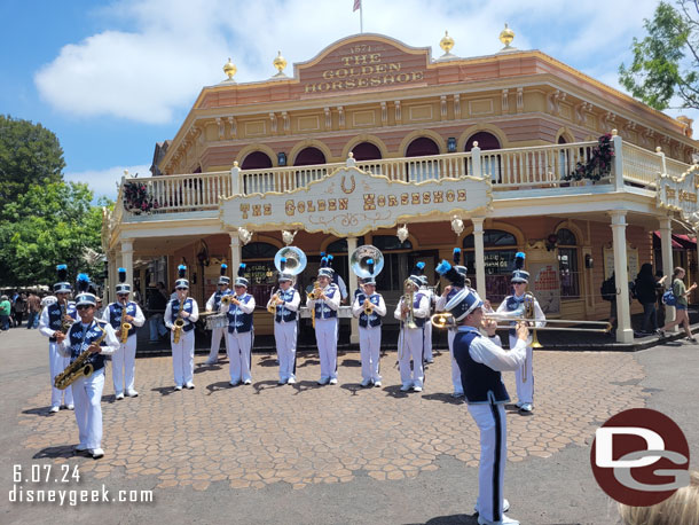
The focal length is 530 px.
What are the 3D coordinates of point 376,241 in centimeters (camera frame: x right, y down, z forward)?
(87, -68, 1695)

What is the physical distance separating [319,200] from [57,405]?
7.31 m

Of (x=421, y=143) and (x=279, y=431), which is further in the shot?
(x=421, y=143)

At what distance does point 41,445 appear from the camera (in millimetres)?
6500

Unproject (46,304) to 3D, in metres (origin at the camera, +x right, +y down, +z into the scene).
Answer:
(-4.82, 0.67, 8.38)

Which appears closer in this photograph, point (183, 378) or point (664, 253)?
point (183, 378)

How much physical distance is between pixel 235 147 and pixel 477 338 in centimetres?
1478

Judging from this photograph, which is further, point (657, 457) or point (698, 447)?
point (698, 447)

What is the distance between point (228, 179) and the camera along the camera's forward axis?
14.1 meters

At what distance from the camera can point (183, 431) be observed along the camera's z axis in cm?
673

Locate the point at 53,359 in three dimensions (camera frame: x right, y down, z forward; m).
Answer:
(-4.95, 1.62, 8.80)

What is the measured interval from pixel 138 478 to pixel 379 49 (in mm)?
15041

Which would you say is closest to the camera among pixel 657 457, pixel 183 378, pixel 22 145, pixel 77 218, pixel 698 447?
pixel 657 457

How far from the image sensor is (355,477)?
5082mm

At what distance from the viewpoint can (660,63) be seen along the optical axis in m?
22.0

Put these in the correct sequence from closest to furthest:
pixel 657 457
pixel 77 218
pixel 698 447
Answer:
pixel 657 457 → pixel 698 447 → pixel 77 218

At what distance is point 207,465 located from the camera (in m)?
5.48

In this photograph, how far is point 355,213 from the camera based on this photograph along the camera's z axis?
514 inches

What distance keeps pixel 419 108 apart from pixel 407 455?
13102 mm

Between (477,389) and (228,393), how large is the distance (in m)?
5.77

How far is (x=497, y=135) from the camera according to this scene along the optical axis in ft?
52.9

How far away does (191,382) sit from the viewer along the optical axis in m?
9.48

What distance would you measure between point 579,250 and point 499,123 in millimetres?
4772
